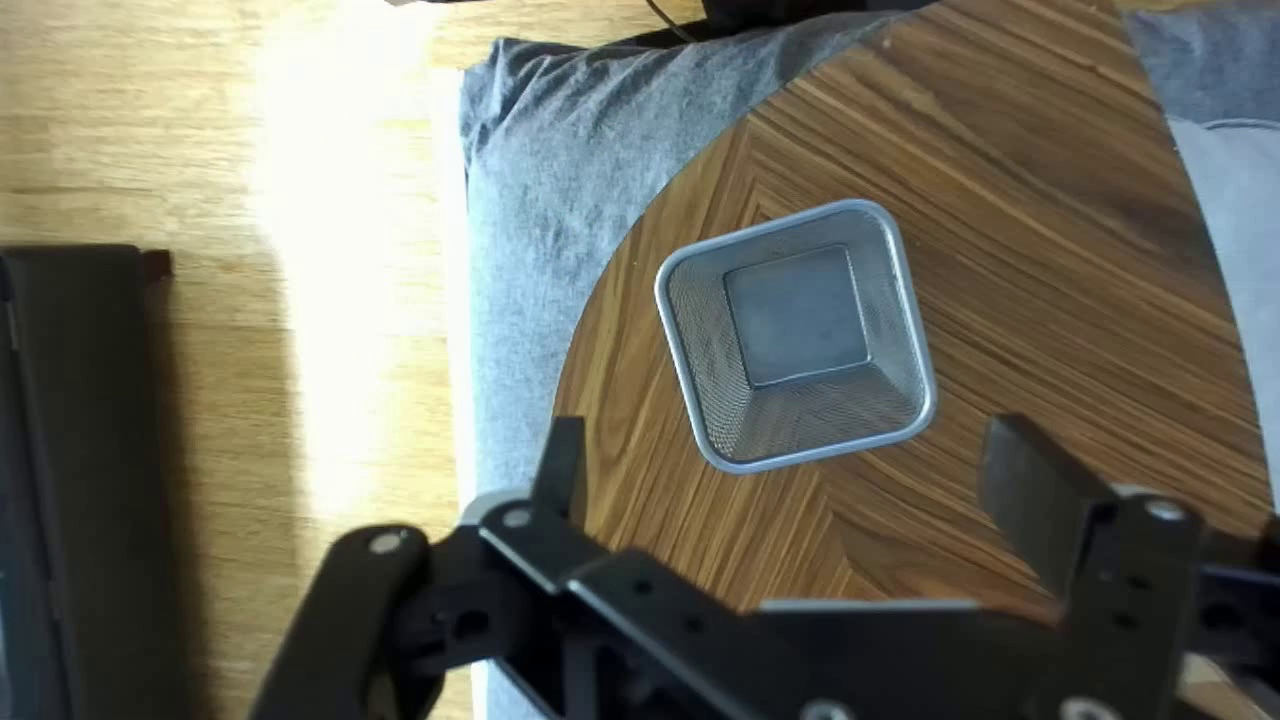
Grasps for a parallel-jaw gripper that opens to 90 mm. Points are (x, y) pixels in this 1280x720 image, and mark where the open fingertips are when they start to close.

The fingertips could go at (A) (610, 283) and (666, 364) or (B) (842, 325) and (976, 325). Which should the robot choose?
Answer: B

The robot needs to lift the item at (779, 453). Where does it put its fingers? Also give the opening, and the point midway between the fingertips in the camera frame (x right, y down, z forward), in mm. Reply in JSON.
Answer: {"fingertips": [[647, 376], [742, 353]], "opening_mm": 46, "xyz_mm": [23, 0, 338]}

